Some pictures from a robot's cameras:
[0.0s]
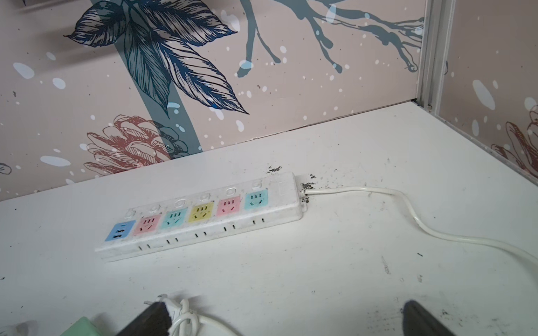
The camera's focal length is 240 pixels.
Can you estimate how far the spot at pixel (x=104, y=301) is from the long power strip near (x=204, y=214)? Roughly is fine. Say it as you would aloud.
Six inches.

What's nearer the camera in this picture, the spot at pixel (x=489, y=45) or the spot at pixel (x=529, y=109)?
The spot at pixel (x=529, y=109).

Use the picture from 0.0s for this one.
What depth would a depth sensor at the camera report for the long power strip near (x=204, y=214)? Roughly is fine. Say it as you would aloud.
Fourteen inches.

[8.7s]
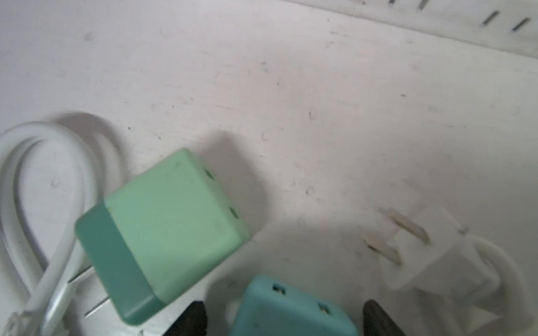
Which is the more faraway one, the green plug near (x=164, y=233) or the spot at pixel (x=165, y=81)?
The spot at pixel (x=165, y=81).

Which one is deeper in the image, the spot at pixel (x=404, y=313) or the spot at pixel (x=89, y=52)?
The spot at pixel (x=89, y=52).

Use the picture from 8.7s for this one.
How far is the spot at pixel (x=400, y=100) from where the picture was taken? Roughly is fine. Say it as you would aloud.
Four inches.

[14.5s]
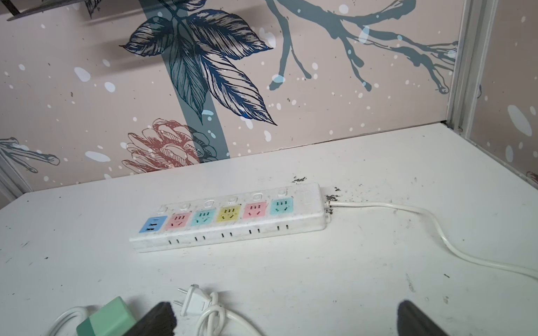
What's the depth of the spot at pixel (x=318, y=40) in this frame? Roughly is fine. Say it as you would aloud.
Twenty inches.

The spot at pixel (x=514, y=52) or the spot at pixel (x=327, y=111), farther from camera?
The spot at pixel (x=327, y=111).

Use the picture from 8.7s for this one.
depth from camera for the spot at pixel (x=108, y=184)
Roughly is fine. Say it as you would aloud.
Four inches.

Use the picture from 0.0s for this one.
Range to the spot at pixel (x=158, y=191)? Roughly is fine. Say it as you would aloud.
Nineteen inches.

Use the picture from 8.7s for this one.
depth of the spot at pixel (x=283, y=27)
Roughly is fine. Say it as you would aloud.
Five inches.

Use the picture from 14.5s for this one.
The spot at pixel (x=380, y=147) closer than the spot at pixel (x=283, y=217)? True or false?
False.

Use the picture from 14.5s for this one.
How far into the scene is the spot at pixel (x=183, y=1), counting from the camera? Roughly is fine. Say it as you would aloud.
Twenty inches.

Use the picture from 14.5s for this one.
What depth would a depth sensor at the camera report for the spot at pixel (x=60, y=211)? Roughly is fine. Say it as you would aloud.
Twenty-two inches.

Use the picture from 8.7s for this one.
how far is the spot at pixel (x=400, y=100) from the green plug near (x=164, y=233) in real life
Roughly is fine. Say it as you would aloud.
Five inches.

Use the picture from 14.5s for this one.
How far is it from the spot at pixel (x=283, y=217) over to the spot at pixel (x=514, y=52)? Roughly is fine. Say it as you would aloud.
Nineteen inches.

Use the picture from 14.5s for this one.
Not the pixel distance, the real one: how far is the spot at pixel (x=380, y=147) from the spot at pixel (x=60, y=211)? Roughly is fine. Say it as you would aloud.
Twenty-nine inches.

